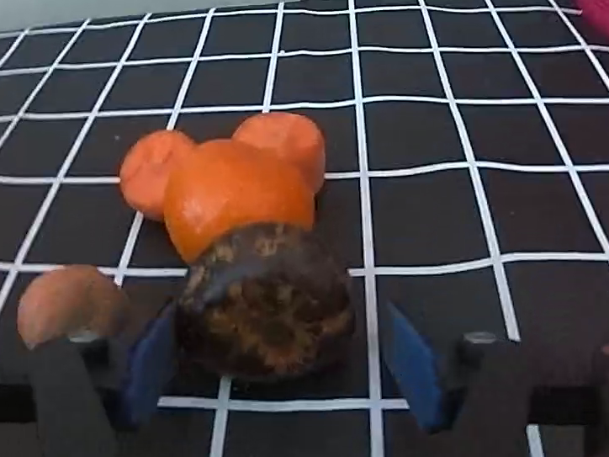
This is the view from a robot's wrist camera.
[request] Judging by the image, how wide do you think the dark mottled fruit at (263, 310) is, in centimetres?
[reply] About 4.1 cm
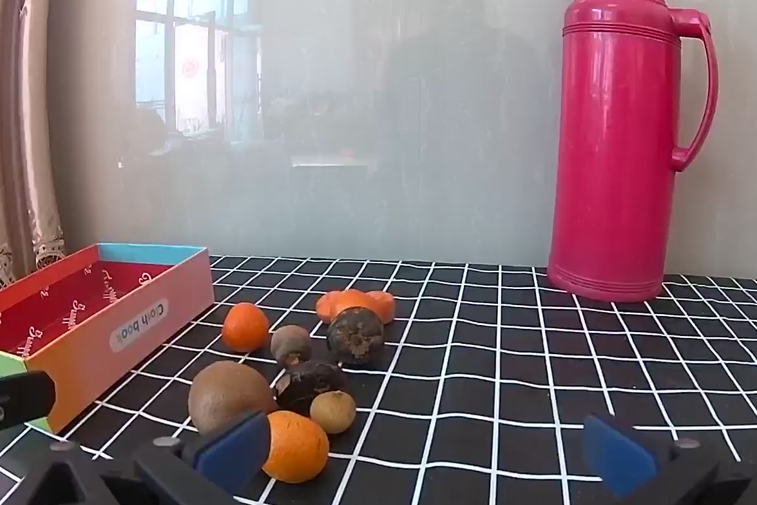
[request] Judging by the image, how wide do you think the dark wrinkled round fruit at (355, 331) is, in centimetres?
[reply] About 4.2 cm
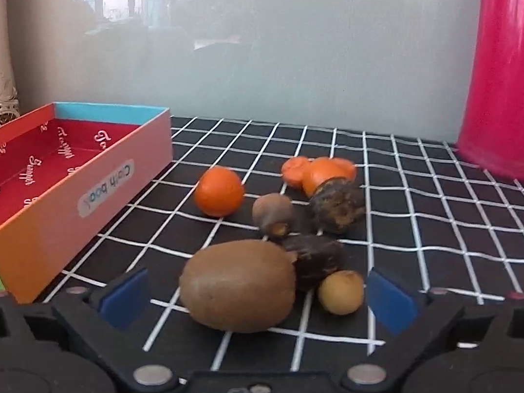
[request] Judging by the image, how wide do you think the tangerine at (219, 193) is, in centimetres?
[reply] About 3.7 cm
